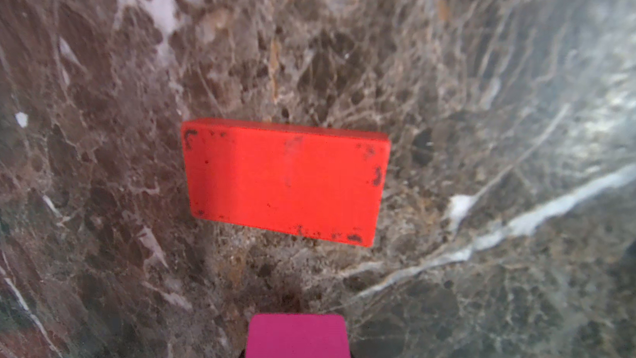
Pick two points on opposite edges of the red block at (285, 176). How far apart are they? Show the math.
True size ≈ 6.1 cm
Opposite edges: (184, 161), (382, 191)
Size in pixels = √((382 - 184)² + (191 - 161)²) = 200 px
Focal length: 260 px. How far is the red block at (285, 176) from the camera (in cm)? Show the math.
Depth = focal length × true size / size in pixels = 260 × 6.1 / 200 = 7.9 cm
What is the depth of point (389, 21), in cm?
6.8
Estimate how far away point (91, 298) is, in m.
0.149
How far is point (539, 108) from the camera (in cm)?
6.8
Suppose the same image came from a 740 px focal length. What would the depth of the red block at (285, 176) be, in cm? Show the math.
Depth = focal length × true size / size in pixels = 740 × 6.1 / 200 = 22.6 cm
